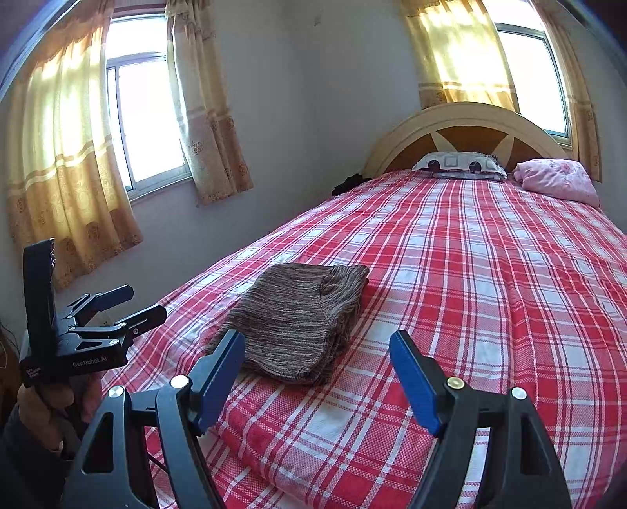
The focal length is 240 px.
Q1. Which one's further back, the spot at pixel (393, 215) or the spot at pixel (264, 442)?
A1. spot at pixel (393, 215)

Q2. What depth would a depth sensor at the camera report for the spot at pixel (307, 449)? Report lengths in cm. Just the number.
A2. 21.0

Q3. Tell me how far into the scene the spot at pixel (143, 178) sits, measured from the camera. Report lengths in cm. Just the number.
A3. 106.7

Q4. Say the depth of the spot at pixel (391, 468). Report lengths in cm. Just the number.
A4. 17.2

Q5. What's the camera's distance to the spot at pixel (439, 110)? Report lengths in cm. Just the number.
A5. 132.1

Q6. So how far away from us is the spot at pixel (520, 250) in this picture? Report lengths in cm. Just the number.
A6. 44.8

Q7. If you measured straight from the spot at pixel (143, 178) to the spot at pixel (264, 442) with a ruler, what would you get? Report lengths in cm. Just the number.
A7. 146.9

